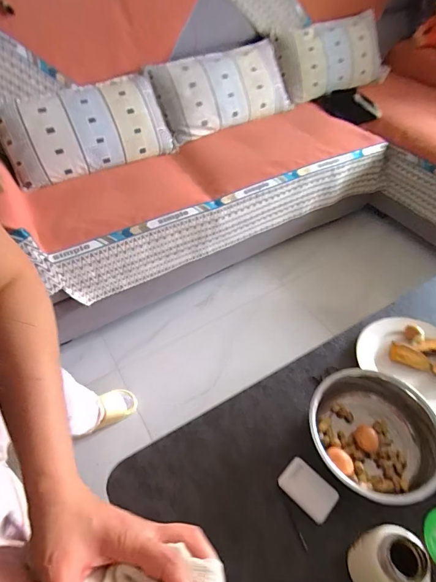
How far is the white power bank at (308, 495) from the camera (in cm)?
66.5
